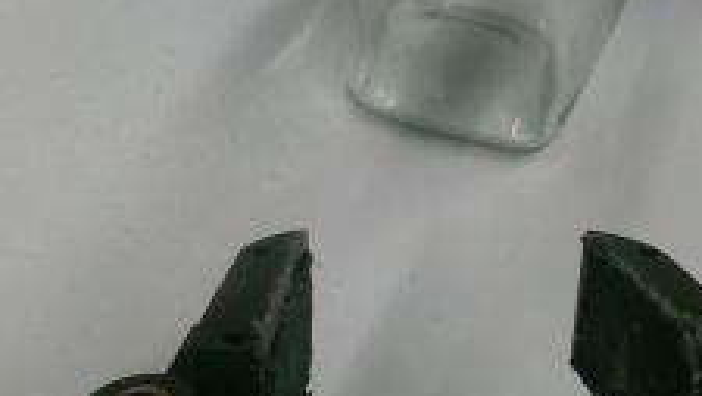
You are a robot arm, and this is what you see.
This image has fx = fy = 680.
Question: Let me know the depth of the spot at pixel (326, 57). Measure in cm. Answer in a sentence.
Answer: The distance between the lens and the spot at pixel (326, 57) is 23.9 cm.

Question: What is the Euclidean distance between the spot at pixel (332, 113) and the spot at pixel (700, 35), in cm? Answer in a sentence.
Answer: The straight-line distance between the spot at pixel (332, 113) and the spot at pixel (700, 35) is 15.7 cm.

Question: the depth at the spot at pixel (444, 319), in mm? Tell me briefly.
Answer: The depth of the spot at pixel (444, 319) is 181 mm.

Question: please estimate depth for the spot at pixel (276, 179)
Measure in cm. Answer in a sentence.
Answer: Along the camera's viewing axis, the spot at pixel (276, 179) is 20.4 cm out.

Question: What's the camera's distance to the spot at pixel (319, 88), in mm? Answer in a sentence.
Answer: The camera is separated from the spot at pixel (319, 88) by 229 mm.

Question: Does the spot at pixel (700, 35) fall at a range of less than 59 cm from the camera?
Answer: yes

